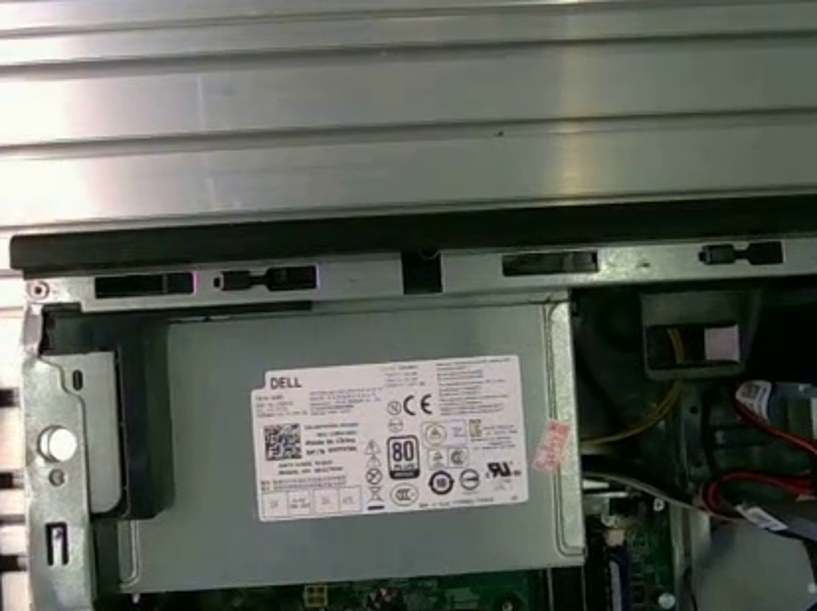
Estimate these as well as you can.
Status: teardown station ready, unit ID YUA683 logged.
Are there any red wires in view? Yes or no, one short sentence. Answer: Yes, there are red wires on the right side.
For the power-supply box at (349,483), is its width over 1 inch? Answer: Yes
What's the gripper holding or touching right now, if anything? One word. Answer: Nothing
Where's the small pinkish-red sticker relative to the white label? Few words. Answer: Right of the white label
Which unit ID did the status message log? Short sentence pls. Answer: The logged unit ID is YUA683.
Before I go further, how long is the power-supply box at (349,483)? Tell me briefly. Answer: 4.4 inches or so.
